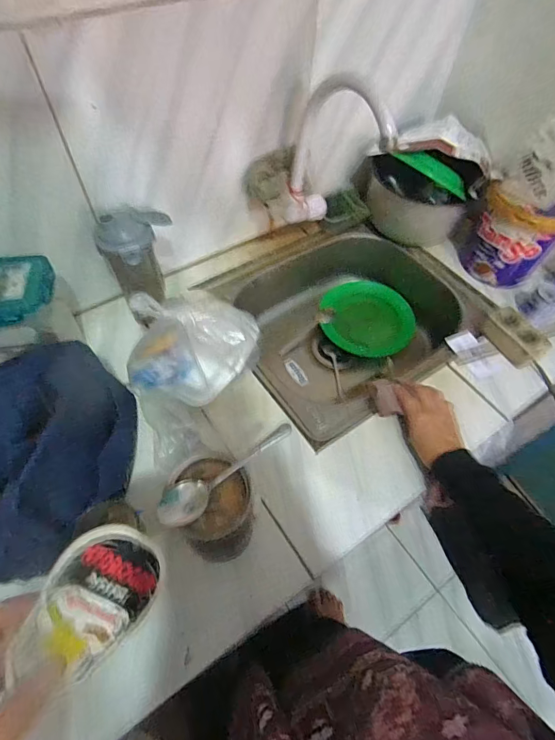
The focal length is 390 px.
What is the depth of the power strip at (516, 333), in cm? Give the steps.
Endpoints: (488, 311), (539, 359)
Physical size ≈ 12.4 cm
Apparent size = √((539 - 488)² + (359 - 311)²) = 70 px
Distance from the camera = focal length · physical size / apparent size = 390 · 12.4 / 70 = 69.1 cm
